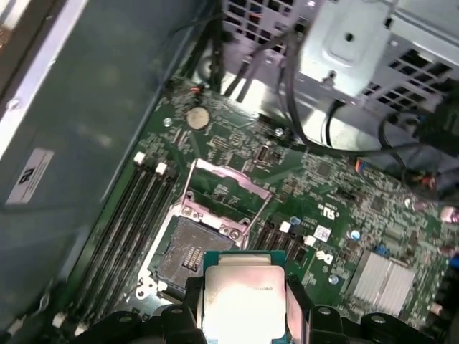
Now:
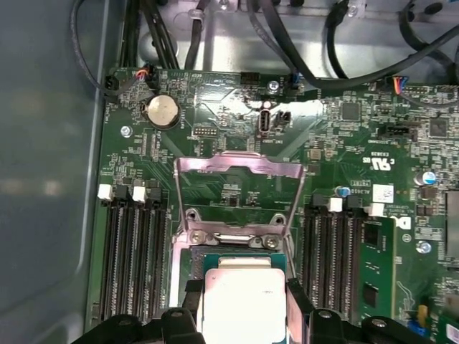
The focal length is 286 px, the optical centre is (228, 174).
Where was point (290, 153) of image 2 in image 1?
[271, 181]
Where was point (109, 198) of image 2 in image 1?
[140, 162]
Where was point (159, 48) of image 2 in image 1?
[213, 71]
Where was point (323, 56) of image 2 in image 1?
[323, 124]
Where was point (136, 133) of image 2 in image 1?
[174, 125]
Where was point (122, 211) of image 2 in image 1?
[144, 175]
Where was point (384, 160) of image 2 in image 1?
[332, 211]
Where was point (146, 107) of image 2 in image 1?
[188, 112]
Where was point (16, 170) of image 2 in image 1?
[101, 128]
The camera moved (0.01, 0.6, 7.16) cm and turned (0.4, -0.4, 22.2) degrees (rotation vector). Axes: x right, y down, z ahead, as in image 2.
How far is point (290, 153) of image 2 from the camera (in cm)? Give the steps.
Match in image 1: (271, 181)
Lens distortion: small
Corrected for the turn = (271, 181) rotated by (-0.4, 0.4, -22.2) degrees = (273, 166)
Shift in x = 273 - 290 = -17 px
Pixels from centre = 273 - 228 = 45 px
Depth = (focal length · move right - pixels from centre · move ahead) / shift = (286 · 0.01 - 45 · 7.16) / (-17) = (2.86 - 322.2) / (-17) = -319.34 / (-17) = 18.8 cm
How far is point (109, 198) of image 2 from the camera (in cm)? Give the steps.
Match in image 1: (140, 162)
Lens distortion: small
Corrected for the turn = (140, 162) rotated by (-0.4, 0.4, -22.2) degrees = (144, 198)
Shift in x = 144 - 109 = 35 px
Pixels from centre = 144 - 228 = -84 px
Depth = (focal length · move right - pixels from centre · move ahead) / shift = (286 · 0.01 - (-84) · 7.16) / 35 = (2.86 - (-601.44)) / 35 = 604.3 / 35 = 17.3 cm
